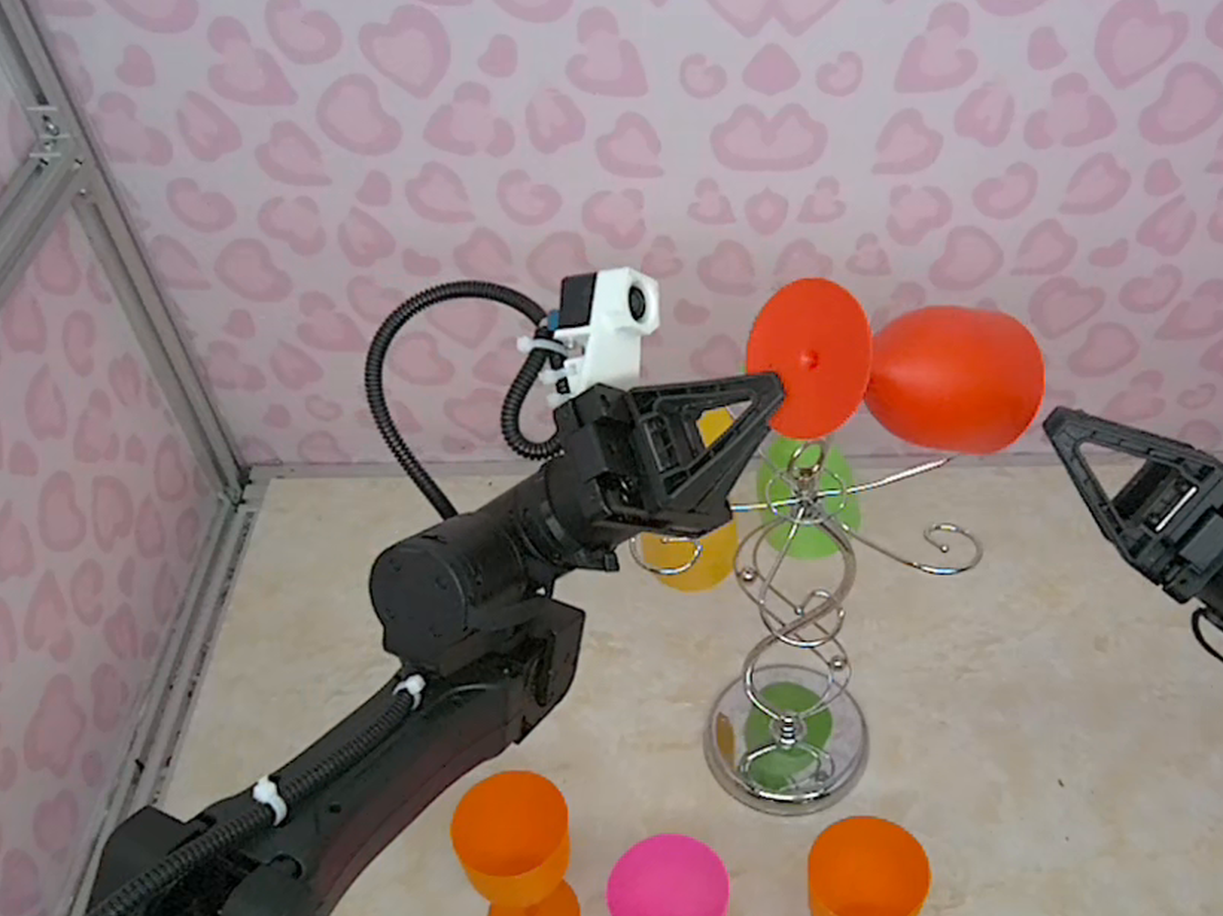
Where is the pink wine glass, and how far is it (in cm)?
(672, 889), 77.4 cm
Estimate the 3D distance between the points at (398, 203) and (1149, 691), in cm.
83.1
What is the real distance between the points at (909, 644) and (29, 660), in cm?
77.6
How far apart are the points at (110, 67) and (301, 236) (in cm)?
19.7
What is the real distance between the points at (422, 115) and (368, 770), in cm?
65.4
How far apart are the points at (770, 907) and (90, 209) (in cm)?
84.3
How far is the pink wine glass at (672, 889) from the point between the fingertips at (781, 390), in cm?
39.3
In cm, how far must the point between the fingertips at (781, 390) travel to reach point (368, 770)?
26.6
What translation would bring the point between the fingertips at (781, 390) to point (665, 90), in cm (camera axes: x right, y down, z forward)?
-7.1, -31.7, 40.4
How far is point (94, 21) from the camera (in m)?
0.888
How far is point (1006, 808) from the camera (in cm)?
97.2
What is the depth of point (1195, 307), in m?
1.115
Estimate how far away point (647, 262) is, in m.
1.072
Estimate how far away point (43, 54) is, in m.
0.885
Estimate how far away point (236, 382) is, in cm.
118.0
